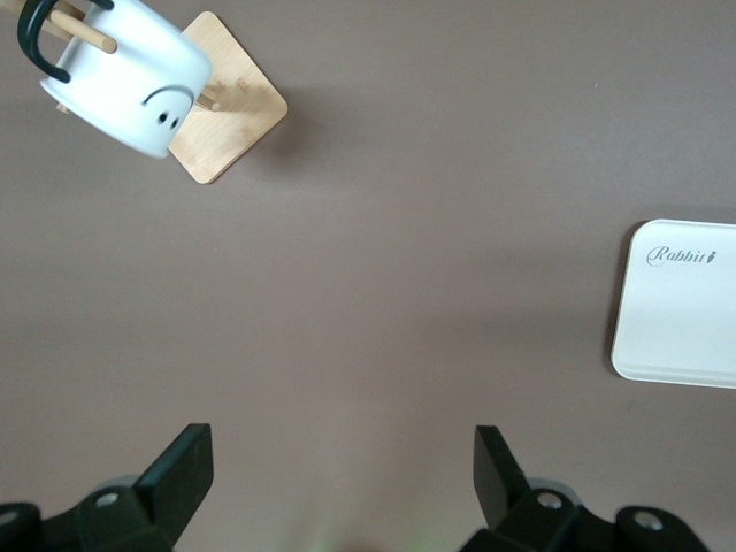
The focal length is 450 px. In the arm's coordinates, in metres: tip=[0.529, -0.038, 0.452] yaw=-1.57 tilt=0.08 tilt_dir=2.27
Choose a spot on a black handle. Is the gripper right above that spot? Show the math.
Black handle: at (29, 31)
Spot straight below the gripper: (383, 280)
Error right in the picture ≈ -0.211 m
Error up in the picture ≈ 0.206 m
Picture right, in the arm's axes = (cos(yaw), sin(yaw)) = (cos(-1.57), sin(-1.57)) = (0.001, -1.000)
Picture up, in the arm's axes = (-sin(yaw), cos(yaw)) = (1.000, 0.001)
Move = error right × picture right + error up × picture up = -0.211 × (0.001, -1.000) + 0.206 × (1.000, 0.001) = (0.206, 0.211) m
New position = tip + move = (0.529, -0.038) + (0.206, 0.211) = (0.735, 0.173) m
Length of the move = √(0.206² + 0.211²) = 0.295 m
Lined up (within 0.02 m)? 0.295 ≥ 0.02, so no
